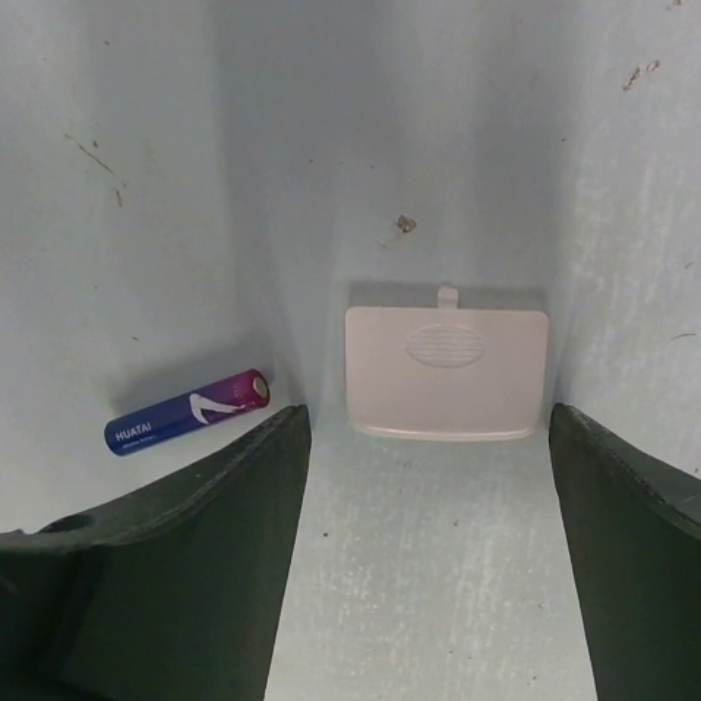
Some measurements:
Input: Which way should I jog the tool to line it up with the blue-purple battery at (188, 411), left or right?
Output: left
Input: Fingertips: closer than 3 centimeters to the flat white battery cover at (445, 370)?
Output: yes
